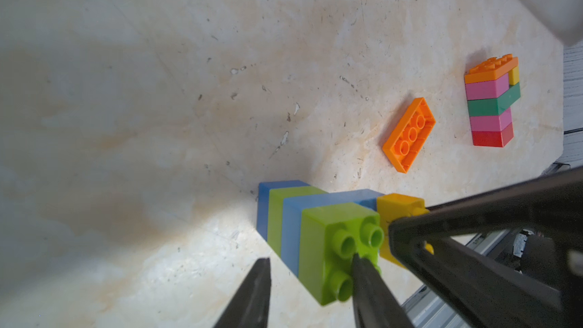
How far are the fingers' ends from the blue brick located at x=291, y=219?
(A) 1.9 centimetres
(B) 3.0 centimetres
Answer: A
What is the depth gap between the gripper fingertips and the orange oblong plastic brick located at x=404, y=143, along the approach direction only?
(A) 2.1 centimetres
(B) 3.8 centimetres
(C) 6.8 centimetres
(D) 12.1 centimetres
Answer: D
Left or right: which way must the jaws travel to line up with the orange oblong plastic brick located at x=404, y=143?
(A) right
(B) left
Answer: A
